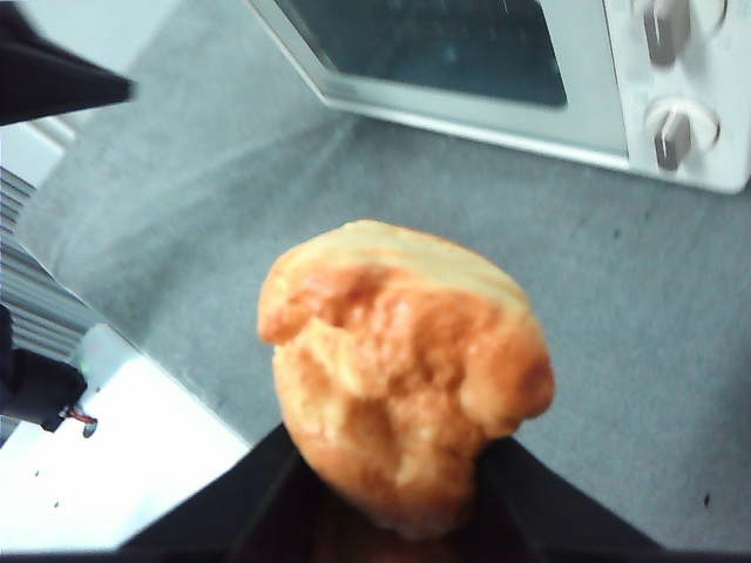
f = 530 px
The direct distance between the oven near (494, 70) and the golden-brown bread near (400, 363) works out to 30cm.
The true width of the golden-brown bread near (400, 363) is 5cm.
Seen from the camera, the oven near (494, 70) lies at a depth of 34cm.
